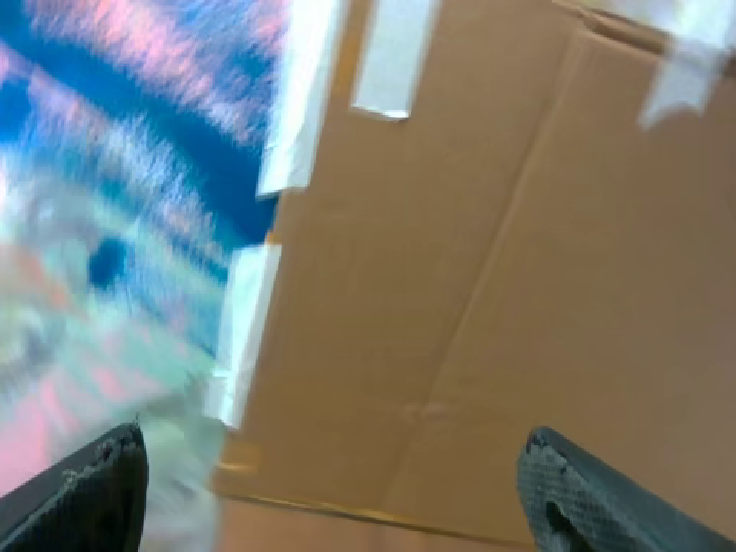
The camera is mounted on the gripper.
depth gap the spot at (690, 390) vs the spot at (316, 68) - 7.0 inches
